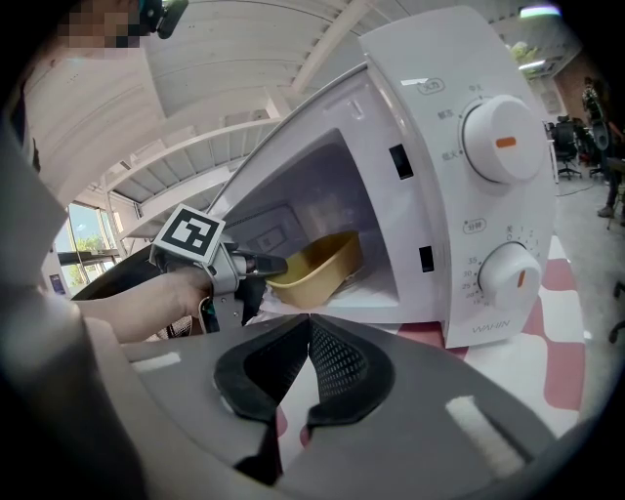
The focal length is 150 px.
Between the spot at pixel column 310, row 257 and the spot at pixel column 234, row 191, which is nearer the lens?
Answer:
The spot at pixel column 234, row 191 is closer to the camera.
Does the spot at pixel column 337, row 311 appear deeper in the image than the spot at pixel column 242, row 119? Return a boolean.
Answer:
False
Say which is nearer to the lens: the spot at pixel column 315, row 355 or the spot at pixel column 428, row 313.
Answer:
That would be the spot at pixel column 315, row 355.
